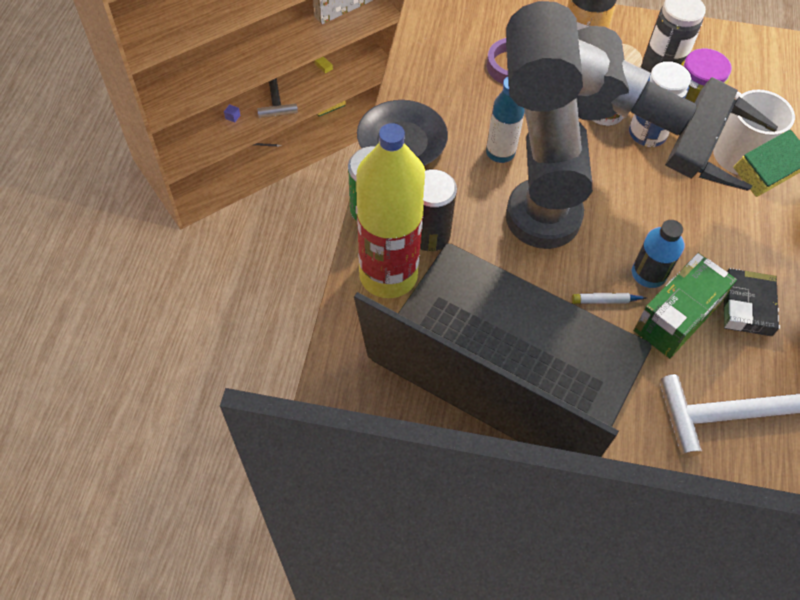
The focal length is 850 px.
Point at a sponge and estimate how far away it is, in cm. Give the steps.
Position in the image: (770, 163)
Edges: (761, 145), (782, 182)
Apparent span = √((782 − 761)² + (182 − 145)²) = 43 px
Actual span ≈ 5.8 cm
Depth = focal length × actual span ÷ apparent span = 850 × 5.8 ÷ 43 = 114.7 cm
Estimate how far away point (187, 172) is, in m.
2.299
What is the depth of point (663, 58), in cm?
144.0
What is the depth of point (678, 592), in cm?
108.6
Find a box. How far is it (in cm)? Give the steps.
Position in the image: (752, 303)
Edges: (724, 299), (777, 305)
Apparent span = √((777 − 724)² + (305 − 299)²) = 53 px
Actual span ≈ 7.6 cm
Depth = focal length × actual span ÷ apparent span = 850 × 7.6 ÷ 53 = 121.9 cm
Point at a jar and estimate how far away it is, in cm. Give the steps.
Position in the image: (673, 33)
Edges: (653, 29), (693, 43)
Apparent span = √((693 − 653)² + (43 − 29)²) = 42 px
Actual span ≈ 7.0 cm
Depth = focal length × actual span ÷ apparent span = 850 × 7.0 ÷ 42 = 141.7 cm
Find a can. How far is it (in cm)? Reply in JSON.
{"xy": [437, 210], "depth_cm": 120.8}
